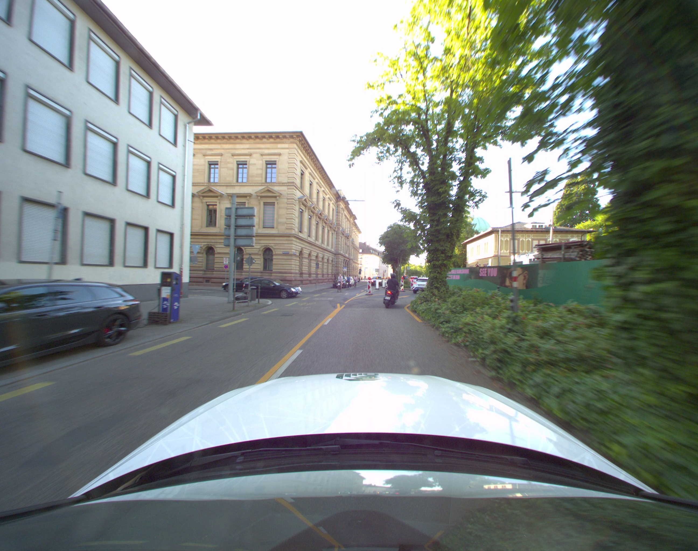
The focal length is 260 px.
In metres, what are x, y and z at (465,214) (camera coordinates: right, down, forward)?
(4.53, -2.37, 10.59)

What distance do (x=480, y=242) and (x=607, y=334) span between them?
187 feet

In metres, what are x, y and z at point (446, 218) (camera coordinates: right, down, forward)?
(3.55, -2.10, 10.06)

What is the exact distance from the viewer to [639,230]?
229 centimetres

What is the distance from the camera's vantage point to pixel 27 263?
8315 mm

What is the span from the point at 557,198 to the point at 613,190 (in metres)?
0.43

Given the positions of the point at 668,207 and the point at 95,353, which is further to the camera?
the point at 95,353

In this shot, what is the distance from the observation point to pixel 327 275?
144 feet

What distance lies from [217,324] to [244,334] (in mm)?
2278

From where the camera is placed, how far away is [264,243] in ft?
91.5

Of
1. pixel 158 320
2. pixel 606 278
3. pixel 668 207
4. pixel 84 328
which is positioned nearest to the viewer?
pixel 668 207

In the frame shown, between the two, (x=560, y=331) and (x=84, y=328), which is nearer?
(x=560, y=331)

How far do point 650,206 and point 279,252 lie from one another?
90.6 ft

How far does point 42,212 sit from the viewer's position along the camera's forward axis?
8.78 m

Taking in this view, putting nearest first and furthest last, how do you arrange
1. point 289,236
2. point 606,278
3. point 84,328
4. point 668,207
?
point 668,207, point 606,278, point 84,328, point 289,236

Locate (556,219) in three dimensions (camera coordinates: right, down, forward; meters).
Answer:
(2.81, -0.75, 3.62)

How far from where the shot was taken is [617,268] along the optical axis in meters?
2.49

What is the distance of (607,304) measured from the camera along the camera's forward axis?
2.59 meters

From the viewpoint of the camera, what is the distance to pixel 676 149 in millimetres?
2167

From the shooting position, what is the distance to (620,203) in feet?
8.32

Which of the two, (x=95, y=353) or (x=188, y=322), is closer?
(x=95, y=353)

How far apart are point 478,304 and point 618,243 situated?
5787mm

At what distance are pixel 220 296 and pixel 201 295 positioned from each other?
1.73 m
